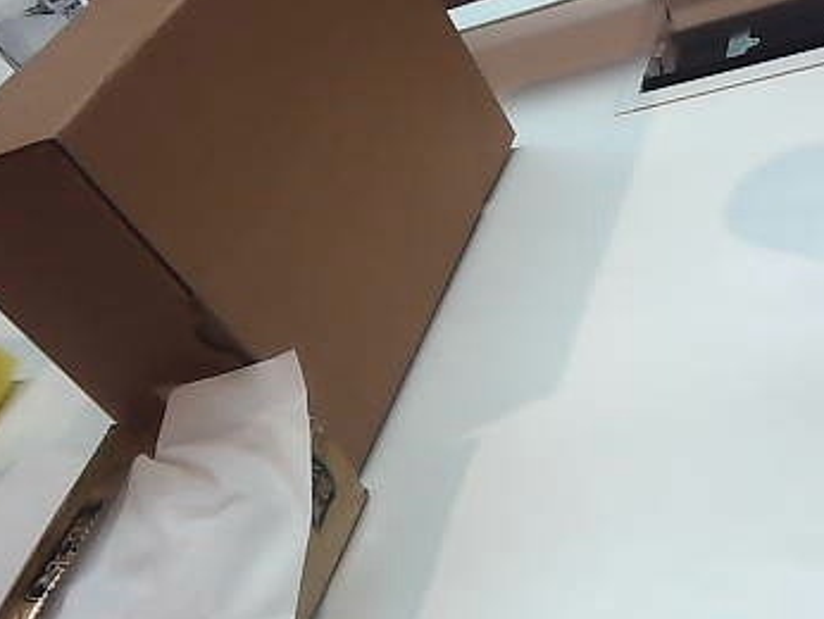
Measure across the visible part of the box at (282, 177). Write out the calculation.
Physical size ~ 24.2 cm
Endpoints: (71, 377), (449, 20)
Size in the image = sqrt((449 - 71)**2 + (377 - 20)**2) = 520 px
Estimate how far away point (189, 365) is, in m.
0.40
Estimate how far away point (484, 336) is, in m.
0.47
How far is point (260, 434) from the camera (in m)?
0.38
